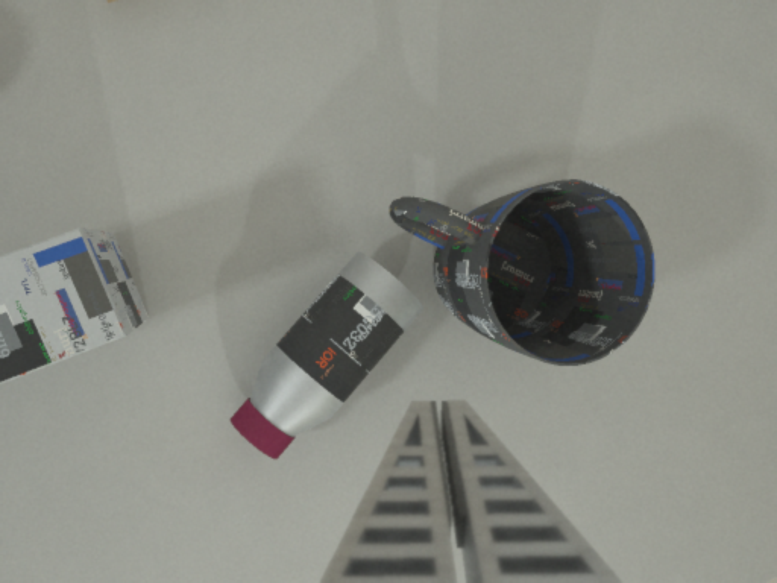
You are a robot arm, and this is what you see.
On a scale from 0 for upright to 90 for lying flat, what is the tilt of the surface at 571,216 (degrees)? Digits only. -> 4
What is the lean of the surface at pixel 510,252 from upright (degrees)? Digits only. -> 90
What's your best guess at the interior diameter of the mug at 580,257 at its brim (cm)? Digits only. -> 7.6
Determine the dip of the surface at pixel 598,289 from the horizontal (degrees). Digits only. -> 87
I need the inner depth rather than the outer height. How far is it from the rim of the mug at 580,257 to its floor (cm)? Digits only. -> 8.6
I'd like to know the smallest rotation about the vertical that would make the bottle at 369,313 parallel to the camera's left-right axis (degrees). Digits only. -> 48
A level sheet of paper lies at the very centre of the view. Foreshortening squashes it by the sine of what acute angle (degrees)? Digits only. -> 77
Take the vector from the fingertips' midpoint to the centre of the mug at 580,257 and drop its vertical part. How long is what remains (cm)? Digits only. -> 10.7
